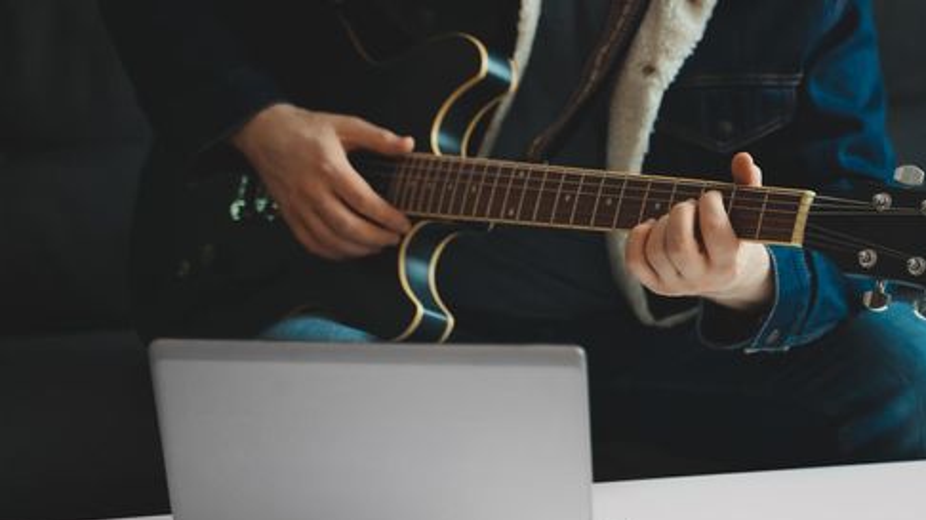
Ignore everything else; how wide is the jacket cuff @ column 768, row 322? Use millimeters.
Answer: Best guess: 103 mm.
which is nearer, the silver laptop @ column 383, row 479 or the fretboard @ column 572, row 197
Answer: That's the silver laptop.
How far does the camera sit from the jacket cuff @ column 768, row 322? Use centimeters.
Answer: I'd estimate 165.3 cm.
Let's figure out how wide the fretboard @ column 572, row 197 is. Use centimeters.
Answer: It measures about 5.0 cm.
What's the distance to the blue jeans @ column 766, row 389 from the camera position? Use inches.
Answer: It's about 71.0 in away.
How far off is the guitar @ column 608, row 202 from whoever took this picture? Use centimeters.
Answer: 161.1 cm, roughly.
